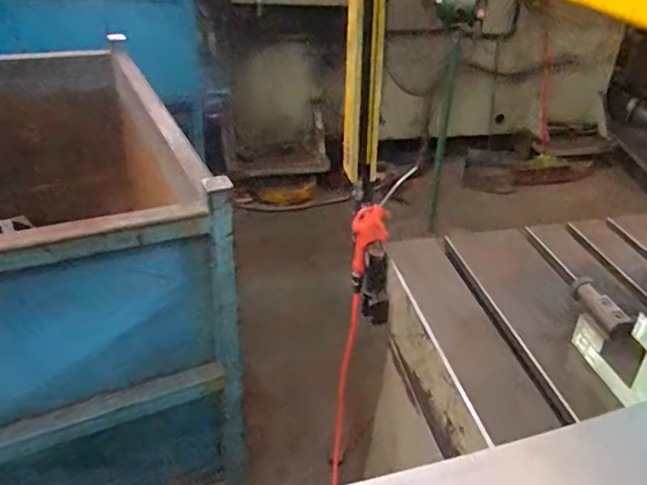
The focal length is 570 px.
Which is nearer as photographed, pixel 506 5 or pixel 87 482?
pixel 87 482

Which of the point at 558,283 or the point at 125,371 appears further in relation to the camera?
the point at 125,371

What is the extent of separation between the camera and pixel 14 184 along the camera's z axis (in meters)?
1.563

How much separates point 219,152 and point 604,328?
1.975 meters

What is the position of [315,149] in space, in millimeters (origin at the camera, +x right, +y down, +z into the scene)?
(-26, -419, 2530)

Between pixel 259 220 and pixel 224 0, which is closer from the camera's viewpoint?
pixel 224 0

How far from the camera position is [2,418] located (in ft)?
3.636

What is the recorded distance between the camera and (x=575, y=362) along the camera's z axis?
83.2cm

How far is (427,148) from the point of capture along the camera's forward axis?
273.1 centimetres

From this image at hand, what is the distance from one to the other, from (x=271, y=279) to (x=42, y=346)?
1621 mm

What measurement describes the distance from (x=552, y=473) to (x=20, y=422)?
994 mm

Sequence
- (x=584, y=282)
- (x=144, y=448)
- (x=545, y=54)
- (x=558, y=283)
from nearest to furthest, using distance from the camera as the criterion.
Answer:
(x=584, y=282) < (x=558, y=283) < (x=144, y=448) < (x=545, y=54)

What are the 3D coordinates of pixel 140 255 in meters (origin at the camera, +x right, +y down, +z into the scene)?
(-0.314, 0.021, 1.035)

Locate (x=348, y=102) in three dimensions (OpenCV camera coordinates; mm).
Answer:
(46, -240, 959)

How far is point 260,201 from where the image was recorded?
2.564 metres

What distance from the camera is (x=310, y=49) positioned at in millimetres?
2318

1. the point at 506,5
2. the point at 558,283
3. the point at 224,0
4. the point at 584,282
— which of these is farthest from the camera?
the point at 506,5

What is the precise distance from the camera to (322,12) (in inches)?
87.47

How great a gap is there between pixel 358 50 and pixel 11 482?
1.044 m

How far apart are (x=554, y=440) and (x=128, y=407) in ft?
3.083

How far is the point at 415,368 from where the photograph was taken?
92.1 cm

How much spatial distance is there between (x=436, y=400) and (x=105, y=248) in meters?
0.596

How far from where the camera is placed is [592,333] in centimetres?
78.1
